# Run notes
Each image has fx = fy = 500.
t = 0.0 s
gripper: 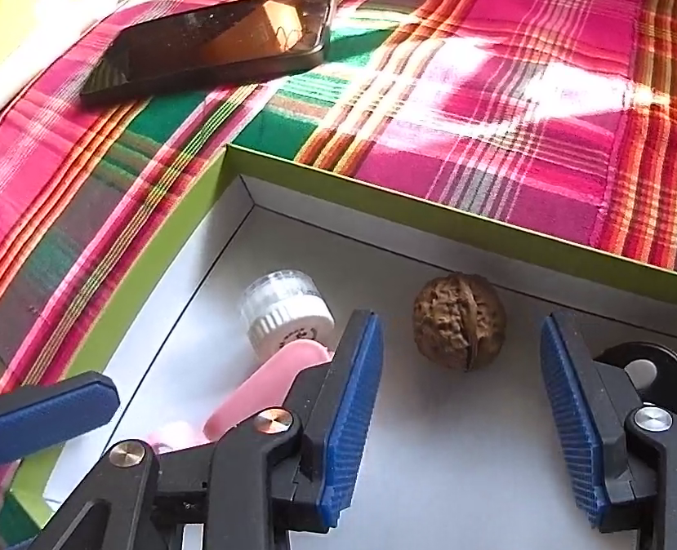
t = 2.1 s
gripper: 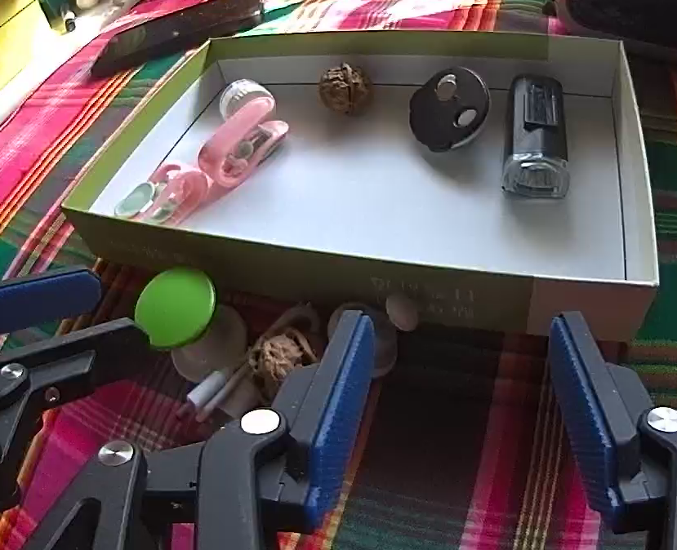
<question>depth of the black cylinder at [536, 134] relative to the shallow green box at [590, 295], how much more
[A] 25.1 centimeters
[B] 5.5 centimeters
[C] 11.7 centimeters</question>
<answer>[B]</answer>
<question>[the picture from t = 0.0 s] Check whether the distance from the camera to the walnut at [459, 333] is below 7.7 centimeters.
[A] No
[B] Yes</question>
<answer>[A]</answer>
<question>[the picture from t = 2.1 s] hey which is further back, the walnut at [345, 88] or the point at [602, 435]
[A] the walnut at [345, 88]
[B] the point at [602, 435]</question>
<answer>[A]</answer>
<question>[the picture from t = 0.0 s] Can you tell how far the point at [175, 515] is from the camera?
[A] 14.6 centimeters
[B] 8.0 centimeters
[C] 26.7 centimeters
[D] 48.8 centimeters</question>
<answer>[B]</answer>
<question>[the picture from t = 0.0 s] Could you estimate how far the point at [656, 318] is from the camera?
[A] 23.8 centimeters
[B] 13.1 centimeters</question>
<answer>[B]</answer>
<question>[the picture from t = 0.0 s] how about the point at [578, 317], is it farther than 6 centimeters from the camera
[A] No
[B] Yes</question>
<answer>[B]</answer>
